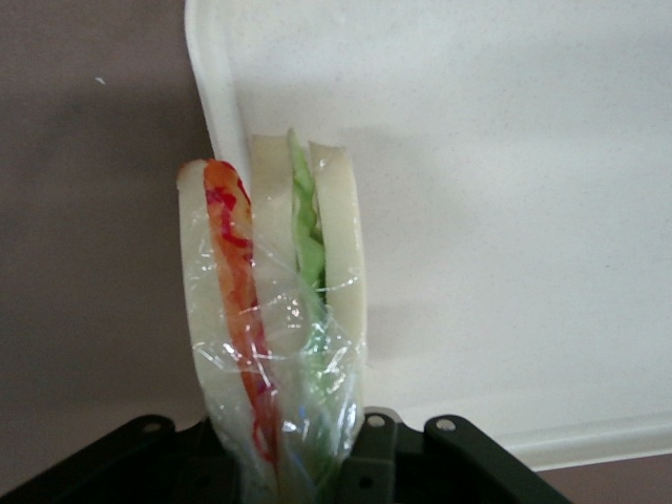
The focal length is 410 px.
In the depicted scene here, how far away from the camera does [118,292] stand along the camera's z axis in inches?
7.17

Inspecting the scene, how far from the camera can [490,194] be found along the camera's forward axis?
0.17m

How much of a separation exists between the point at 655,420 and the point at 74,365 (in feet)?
1.04

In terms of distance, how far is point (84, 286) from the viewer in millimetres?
180

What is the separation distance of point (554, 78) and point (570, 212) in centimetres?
5.7

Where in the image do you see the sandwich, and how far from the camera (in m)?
(275, 305), 0.104 m

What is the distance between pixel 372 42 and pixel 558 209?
4.13 inches

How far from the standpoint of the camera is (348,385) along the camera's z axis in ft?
0.34

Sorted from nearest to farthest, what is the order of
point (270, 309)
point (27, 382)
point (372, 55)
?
point (270, 309), point (372, 55), point (27, 382)

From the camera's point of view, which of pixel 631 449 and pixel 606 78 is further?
pixel 631 449

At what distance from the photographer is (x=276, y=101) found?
150 mm

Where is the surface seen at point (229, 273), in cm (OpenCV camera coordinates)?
(-2.8, 0.4, 10.6)

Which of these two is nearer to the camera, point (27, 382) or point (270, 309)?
point (270, 309)

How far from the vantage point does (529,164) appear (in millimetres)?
166

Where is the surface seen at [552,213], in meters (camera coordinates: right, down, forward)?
(0.093, -0.019, 0.176)

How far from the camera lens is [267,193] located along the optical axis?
11.7 cm

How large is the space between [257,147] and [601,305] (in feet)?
0.59

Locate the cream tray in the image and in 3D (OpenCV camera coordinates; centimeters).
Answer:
(483, 189), at (6.0, -2.8, 16.9)

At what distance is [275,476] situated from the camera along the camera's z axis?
0.10m
